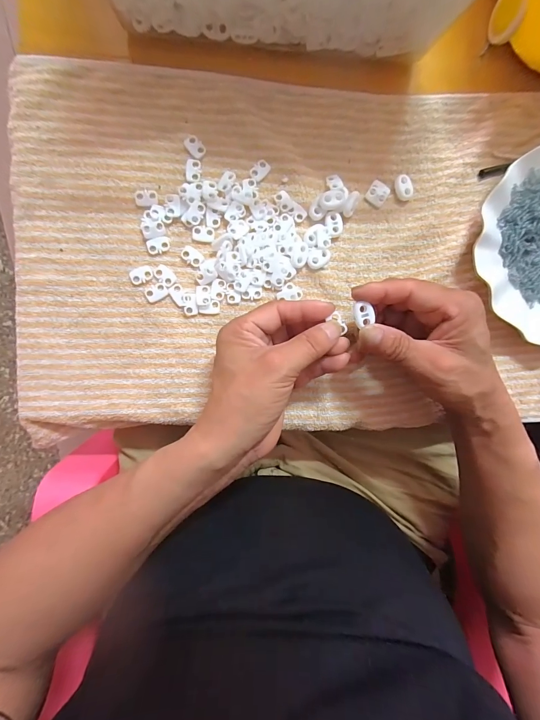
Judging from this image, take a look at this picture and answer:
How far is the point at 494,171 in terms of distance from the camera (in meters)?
0.309

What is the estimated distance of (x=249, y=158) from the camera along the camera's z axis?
27.8 centimetres

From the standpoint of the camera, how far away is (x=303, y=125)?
0.281 meters

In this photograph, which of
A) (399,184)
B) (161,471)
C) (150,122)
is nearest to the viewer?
(161,471)

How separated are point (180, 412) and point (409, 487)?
0.877 feet

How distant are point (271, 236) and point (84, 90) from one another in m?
0.186

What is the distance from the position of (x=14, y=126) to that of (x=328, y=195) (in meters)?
0.258

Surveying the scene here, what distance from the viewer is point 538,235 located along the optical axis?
0.303 metres

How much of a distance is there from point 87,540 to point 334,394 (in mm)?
224

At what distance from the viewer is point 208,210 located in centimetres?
27.4

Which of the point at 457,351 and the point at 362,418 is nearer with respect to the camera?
the point at 457,351

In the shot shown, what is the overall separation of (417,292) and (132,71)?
0.945 feet

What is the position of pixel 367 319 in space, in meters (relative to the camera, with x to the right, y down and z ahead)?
(0.074, -0.031, 0.245)

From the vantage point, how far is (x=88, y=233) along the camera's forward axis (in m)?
0.268

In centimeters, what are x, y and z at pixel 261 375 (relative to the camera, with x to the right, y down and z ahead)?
(-0.6, 1.0, 21.0)

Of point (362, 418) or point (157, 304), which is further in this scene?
point (362, 418)

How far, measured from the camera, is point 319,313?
0.243m

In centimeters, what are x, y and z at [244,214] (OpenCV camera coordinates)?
(-2.2, -12.5, 27.8)

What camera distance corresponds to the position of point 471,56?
1.014 feet

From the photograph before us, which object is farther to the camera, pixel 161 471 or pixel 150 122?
pixel 150 122

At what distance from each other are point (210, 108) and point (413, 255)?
0.721ft

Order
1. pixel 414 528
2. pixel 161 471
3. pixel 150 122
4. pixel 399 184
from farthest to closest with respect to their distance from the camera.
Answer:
pixel 414 528 → pixel 399 184 → pixel 150 122 → pixel 161 471

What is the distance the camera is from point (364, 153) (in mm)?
291
